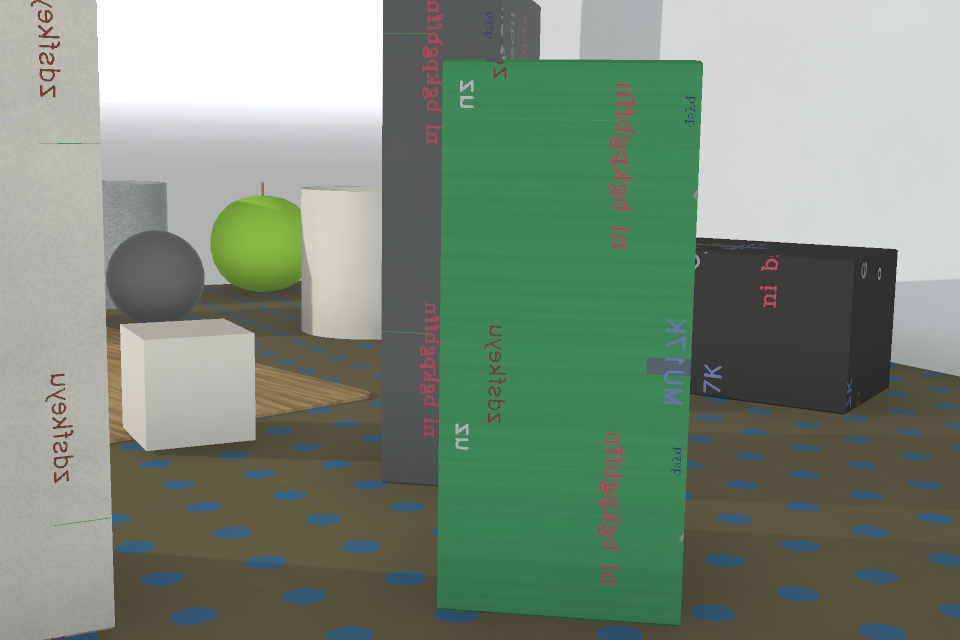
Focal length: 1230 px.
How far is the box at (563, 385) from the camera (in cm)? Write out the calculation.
Physical size ≈ 14.0 cm
Endpoints: (556, 617), (573, 60)
Apparent size = √((573 − 556)² + (617 − 60)²) = 557 px
Distance from the camera = focal length × physical size / apparent size = 1230 × 14.0 / 557 = 30.9 cm
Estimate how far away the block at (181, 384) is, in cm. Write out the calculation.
Physical size ≈ 5.5 cm
Endpoints: (122, 386), (254, 382)
Apparent size = √((254 − 122)² + (386 − 382)²) = 132 px
Distance from the camera = focal length × physical size / apparent size = 1230 × 5.5 / 132 = 51.2 cm
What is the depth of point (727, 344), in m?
0.585
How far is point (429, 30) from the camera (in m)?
0.411
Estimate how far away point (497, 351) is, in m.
0.307
